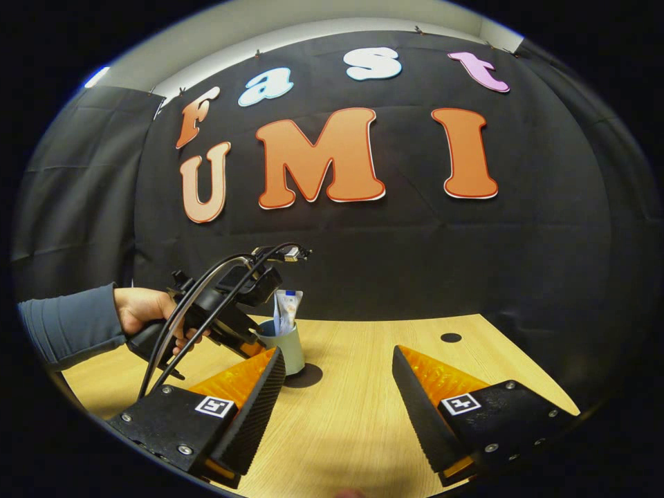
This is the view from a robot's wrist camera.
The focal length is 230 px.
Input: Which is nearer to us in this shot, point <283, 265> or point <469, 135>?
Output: Point <469, 135>.
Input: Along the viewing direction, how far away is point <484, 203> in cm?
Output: Approximately 45 cm.
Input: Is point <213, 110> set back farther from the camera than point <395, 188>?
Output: Yes.
